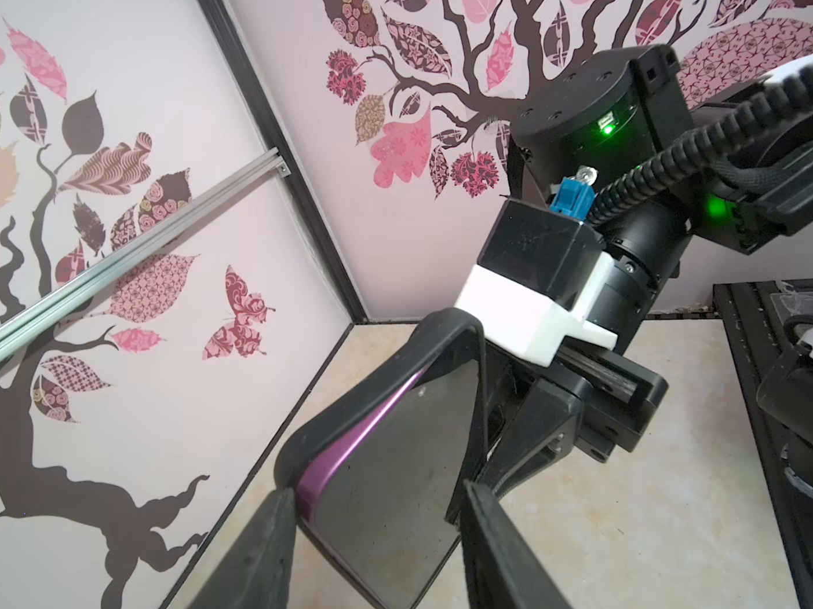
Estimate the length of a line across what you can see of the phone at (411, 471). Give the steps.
Real size ≈ 7.3 cm
Edges: (321, 550), (485, 407)
Size in the image = √((485 - 321)² + (550 - 407)²) = 218 px
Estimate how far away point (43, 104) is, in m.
0.53
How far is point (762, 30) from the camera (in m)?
0.46
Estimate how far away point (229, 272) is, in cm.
77.3
